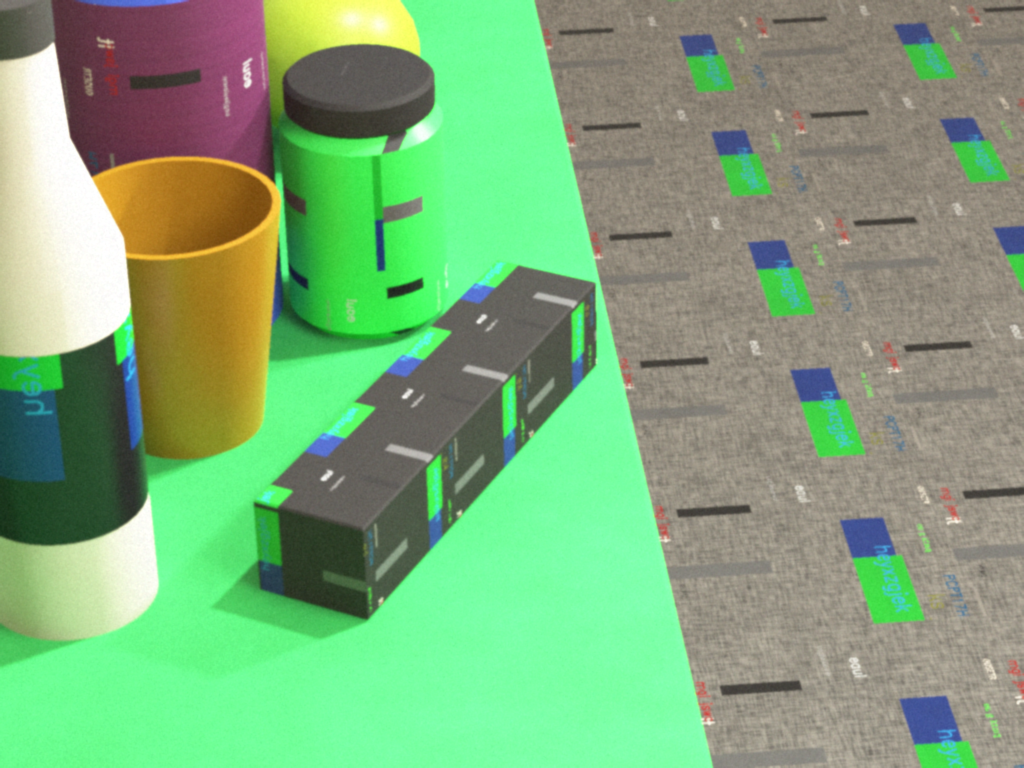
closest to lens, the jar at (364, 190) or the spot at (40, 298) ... spot at (40, 298)
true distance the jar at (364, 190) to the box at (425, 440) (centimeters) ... 13.9
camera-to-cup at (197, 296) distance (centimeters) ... 104.4
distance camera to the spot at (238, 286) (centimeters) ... 105.1
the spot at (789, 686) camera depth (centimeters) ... 233.1
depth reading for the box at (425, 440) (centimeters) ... 102.6
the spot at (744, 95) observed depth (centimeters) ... 327.6
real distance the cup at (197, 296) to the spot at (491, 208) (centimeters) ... 24.5
